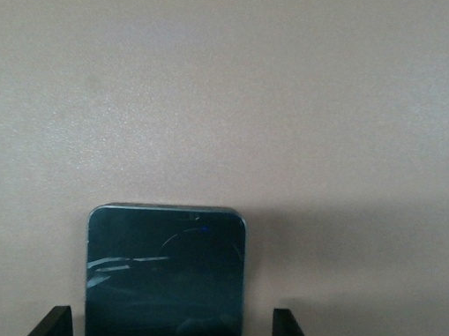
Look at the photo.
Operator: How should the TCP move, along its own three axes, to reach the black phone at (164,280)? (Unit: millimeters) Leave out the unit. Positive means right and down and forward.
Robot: [-5, -20, -5]
